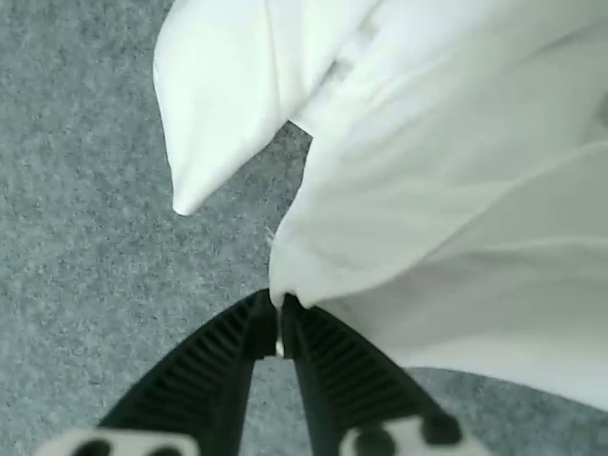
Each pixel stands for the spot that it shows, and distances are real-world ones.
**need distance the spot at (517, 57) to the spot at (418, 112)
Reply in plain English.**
The distance is about 3.2 centimeters.

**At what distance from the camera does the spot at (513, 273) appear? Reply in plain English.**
Estimated at 13.5 centimeters.

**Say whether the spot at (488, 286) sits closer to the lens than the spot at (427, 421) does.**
no

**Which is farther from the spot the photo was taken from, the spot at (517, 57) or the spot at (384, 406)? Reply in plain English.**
I'd go with the spot at (517, 57).

